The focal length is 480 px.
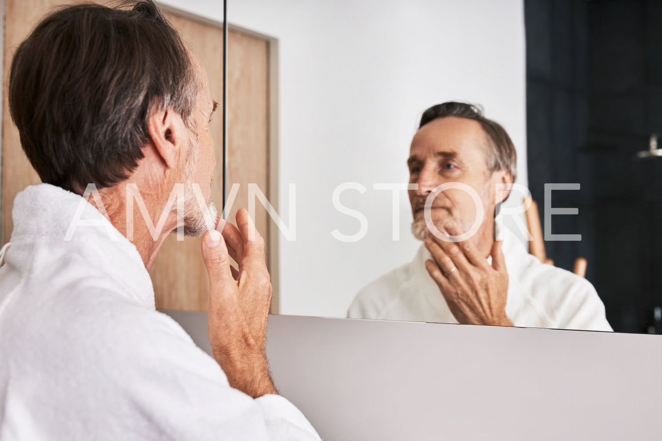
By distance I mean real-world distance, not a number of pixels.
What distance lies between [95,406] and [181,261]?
2.17 feet

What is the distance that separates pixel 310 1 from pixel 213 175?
0.41m

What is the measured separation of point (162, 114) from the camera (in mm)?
733

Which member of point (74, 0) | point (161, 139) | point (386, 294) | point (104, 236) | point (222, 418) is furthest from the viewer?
point (74, 0)

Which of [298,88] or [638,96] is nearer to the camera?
[638,96]

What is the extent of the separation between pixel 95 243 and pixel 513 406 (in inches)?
27.9

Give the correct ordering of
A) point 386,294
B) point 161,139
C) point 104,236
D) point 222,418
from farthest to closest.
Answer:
point 386,294
point 161,139
point 104,236
point 222,418

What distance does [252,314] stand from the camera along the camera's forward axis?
91cm

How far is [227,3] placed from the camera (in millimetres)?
1051

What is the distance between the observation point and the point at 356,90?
0.90 meters

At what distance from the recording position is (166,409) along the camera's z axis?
1.51ft

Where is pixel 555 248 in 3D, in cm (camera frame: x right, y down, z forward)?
(35, 4, 75)

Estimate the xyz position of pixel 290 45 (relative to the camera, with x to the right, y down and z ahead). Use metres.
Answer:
(-0.08, -0.36, 0.98)

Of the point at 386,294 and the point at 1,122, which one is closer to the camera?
the point at 386,294

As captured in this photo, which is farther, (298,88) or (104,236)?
(298,88)

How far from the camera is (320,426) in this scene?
100 cm

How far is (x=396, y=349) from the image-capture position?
0.93m

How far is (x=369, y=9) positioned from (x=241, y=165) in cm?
41

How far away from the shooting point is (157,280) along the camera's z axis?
1140 millimetres

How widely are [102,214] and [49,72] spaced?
228mm

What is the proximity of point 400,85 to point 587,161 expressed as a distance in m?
0.33

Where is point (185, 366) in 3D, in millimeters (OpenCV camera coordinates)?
(-147, 148, 483)

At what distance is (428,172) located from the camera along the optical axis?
2.73 ft
